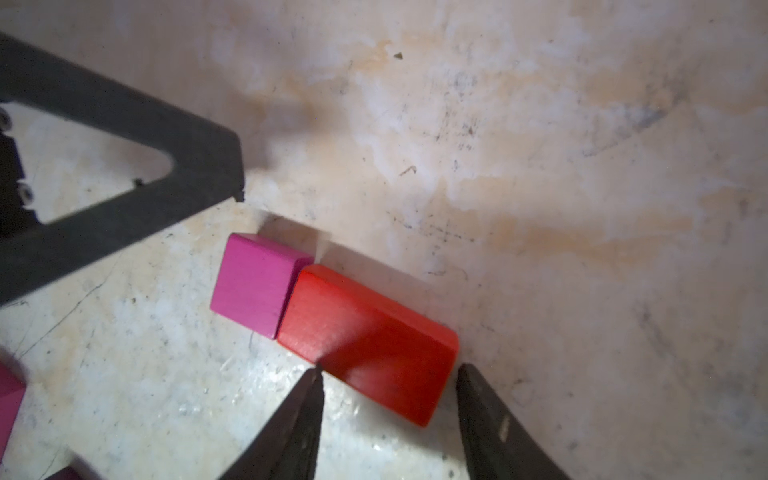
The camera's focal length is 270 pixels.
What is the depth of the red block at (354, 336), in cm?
9.2
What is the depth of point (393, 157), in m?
0.108
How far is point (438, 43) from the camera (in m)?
0.106
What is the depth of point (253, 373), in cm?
11.9
